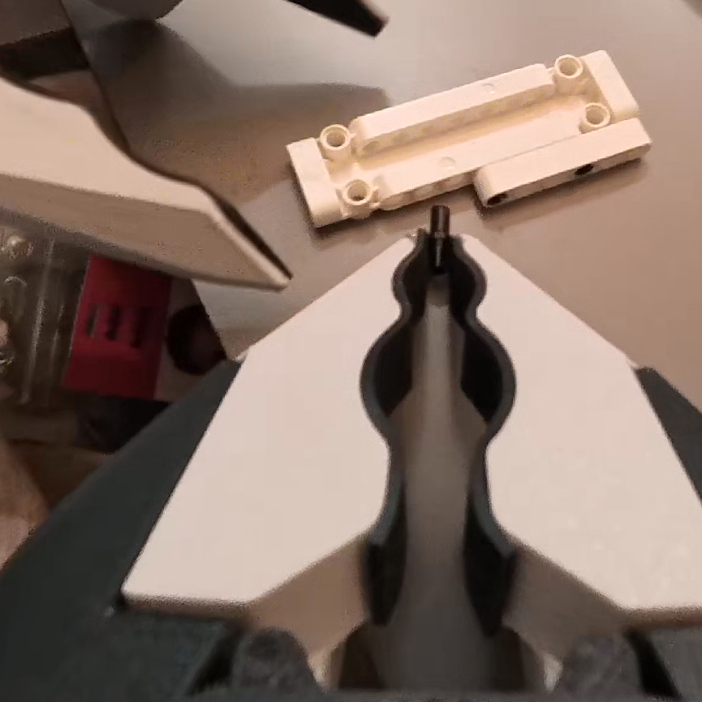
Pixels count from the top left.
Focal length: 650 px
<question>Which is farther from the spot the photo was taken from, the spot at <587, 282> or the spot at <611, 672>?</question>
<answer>the spot at <587, 282></answer>
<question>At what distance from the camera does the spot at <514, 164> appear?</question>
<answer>15.4 cm</answer>
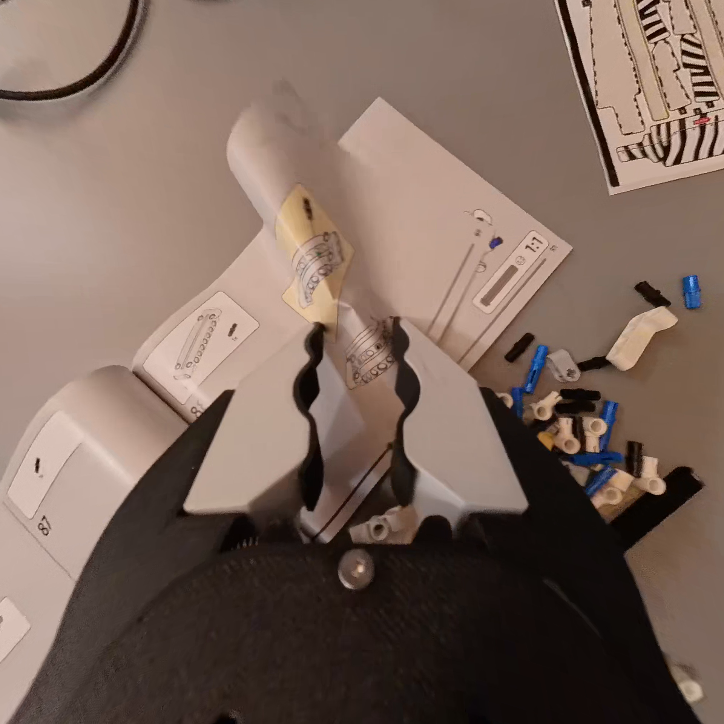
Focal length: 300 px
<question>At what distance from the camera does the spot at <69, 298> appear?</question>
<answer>16.0 cm</answer>
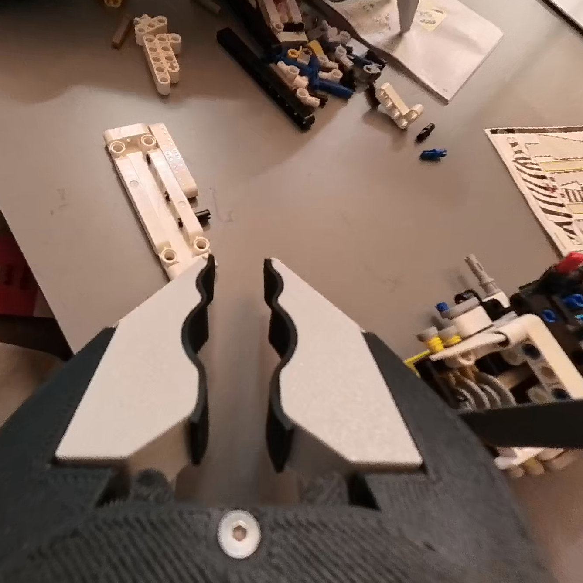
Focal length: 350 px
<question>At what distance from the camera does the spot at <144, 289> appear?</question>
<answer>15.0 cm</answer>
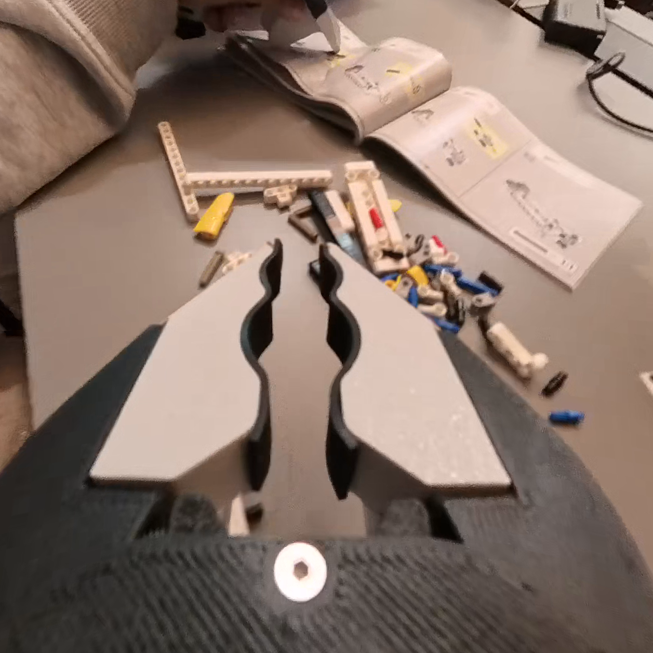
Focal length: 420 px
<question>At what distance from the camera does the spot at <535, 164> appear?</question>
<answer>33.5 cm</answer>
